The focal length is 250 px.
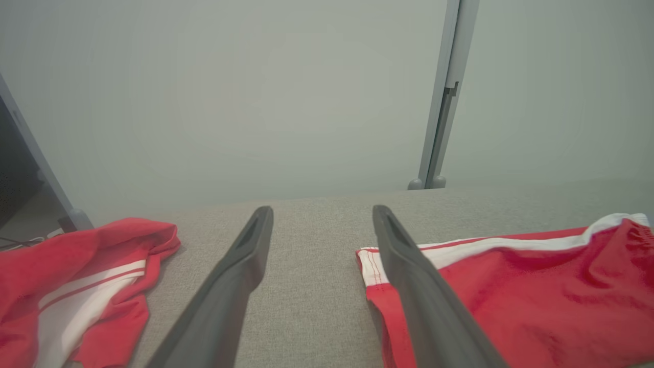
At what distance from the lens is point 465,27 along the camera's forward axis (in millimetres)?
557

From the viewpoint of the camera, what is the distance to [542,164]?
2.487 feet

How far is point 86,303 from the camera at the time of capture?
216mm

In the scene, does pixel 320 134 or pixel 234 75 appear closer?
pixel 234 75

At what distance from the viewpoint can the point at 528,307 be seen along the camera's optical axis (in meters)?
0.202

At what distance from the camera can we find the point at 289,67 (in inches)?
21.69

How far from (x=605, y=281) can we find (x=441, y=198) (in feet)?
0.720

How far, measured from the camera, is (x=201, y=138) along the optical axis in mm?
600

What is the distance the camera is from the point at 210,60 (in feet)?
1.715

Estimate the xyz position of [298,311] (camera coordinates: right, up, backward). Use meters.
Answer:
(-0.026, -0.105, -0.227)

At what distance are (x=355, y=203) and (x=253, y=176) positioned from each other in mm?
361

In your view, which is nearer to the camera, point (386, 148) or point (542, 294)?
point (542, 294)

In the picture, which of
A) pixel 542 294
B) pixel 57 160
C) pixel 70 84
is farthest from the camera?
pixel 57 160

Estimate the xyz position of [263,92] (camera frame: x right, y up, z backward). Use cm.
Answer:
(-14.5, 23.5, -56.9)

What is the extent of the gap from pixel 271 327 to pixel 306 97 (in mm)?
506

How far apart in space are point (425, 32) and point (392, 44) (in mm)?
79

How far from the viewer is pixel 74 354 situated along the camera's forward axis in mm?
195

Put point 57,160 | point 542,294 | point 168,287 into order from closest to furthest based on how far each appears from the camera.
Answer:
point 542,294 < point 168,287 < point 57,160

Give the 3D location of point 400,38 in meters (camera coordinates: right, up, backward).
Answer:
(0.164, 0.351, -0.550)

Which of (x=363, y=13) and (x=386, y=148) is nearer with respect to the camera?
(x=363, y=13)

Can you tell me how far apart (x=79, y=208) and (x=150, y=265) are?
1.986ft

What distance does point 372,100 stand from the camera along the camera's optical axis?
611 millimetres

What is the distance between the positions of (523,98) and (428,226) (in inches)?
22.95
